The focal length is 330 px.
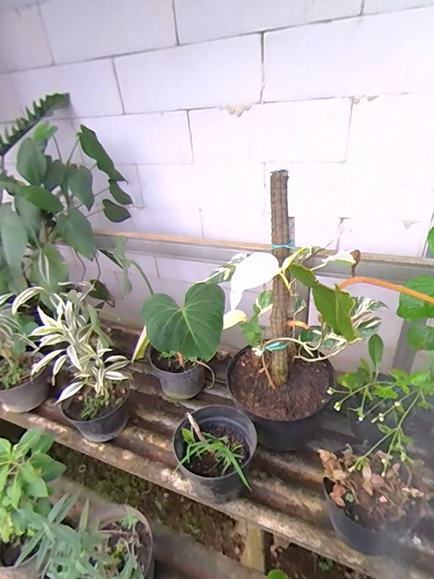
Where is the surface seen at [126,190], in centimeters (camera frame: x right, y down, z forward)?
(-43.5, -47.2, 158.1)

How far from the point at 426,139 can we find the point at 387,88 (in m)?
0.212

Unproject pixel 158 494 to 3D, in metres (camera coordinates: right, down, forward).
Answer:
(-0.286, 1.005, 1.610)

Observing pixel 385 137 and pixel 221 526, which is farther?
pixel 221 526

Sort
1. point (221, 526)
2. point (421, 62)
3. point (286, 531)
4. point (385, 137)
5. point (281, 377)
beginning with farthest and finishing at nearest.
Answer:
point (221, 526)
point (385, 137)
point (421, 62)
point (281, 377)
point (286, 531)

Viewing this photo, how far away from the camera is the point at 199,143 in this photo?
137.2cm

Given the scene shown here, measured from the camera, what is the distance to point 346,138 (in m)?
1.161

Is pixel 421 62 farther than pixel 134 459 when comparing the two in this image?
Yes

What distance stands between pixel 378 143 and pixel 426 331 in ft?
2.419

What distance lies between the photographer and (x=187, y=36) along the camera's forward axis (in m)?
1.188

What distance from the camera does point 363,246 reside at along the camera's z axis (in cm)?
130.8

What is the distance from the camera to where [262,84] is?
117.0cm

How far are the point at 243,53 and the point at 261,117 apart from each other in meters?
0.210

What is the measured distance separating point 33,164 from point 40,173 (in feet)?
0.188

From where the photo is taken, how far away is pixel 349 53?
3.431 feet

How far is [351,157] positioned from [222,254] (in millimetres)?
583

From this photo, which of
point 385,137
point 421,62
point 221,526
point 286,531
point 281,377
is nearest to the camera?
point 286,531

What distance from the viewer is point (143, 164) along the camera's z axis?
1532 millimetres

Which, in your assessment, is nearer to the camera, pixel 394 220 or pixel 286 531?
pixel 286 531

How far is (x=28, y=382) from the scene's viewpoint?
100.9 cm

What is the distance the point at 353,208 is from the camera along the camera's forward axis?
127.4cm

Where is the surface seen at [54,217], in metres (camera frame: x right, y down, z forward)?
(-0.694, -0.306, 1.403)

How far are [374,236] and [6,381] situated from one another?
1.389 metres
